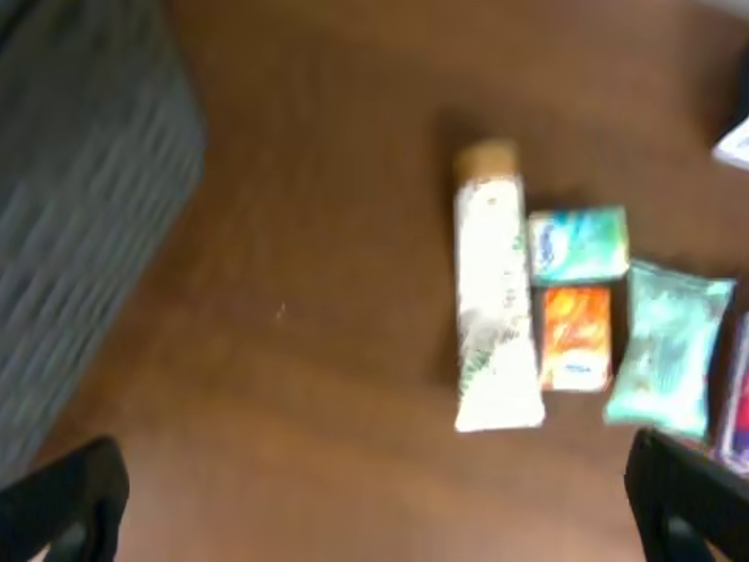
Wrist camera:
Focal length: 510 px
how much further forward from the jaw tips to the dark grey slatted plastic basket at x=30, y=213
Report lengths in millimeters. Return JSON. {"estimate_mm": 137}
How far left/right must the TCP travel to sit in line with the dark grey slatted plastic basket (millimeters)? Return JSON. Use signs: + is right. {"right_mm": -151}
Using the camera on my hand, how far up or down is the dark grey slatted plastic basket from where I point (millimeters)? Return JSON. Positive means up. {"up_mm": 3}
